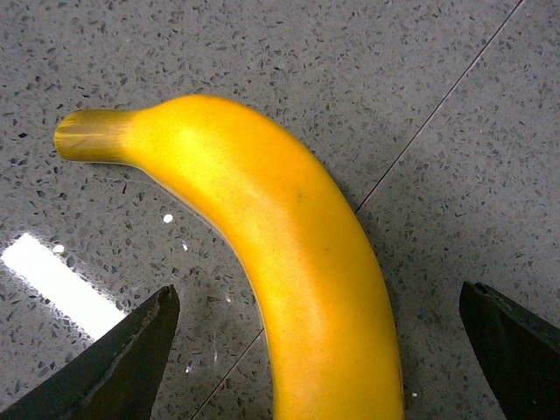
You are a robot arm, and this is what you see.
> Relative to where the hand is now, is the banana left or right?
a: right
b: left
b
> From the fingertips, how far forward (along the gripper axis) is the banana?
1.5 cm
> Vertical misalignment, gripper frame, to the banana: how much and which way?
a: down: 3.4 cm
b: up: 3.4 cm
b
